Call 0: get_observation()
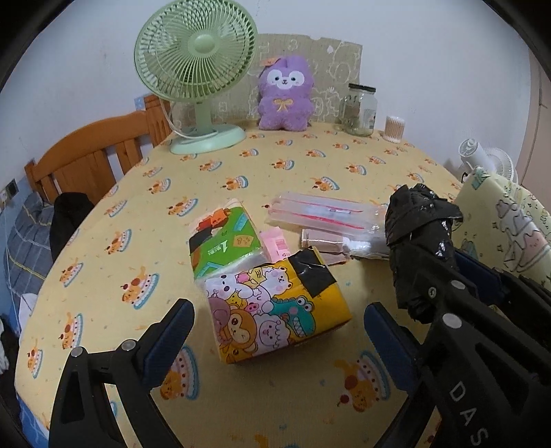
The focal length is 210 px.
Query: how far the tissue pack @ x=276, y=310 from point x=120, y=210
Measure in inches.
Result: about 10.5 inches
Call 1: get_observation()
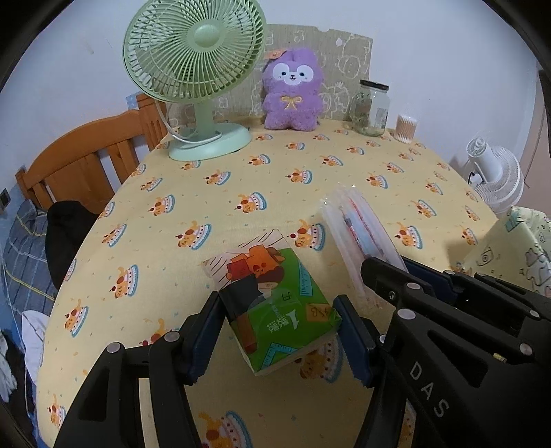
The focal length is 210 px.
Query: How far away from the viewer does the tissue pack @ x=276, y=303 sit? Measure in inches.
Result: about 4.0 inches
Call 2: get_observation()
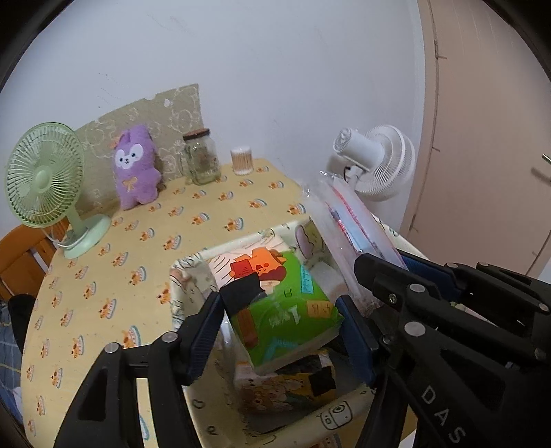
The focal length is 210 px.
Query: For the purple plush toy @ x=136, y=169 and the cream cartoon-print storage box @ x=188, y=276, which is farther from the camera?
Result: the purple plush toy
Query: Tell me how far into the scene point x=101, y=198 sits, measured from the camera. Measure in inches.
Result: about 19.7 inches
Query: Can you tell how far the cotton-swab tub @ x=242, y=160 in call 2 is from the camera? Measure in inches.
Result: about 21.0 inches
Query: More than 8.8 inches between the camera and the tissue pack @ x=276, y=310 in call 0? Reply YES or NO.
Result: NO
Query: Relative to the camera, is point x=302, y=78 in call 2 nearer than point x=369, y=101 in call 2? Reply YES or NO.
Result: YES
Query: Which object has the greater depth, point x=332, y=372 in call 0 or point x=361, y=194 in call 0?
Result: point x=361, y=194 in call 0
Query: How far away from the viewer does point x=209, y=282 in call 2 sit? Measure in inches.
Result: about 7.3 inches
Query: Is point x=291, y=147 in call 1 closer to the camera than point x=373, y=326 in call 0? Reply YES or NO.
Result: NO
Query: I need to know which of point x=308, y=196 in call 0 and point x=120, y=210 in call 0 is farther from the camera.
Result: point x=120, y=210 in call 0
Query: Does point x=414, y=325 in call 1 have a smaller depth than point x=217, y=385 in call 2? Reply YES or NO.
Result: YES
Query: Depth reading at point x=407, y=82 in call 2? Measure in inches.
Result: about 26.4 inches
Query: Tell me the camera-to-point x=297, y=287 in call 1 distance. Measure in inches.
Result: about 4.3 inches
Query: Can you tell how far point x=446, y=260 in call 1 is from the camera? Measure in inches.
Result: about 7.3 inches
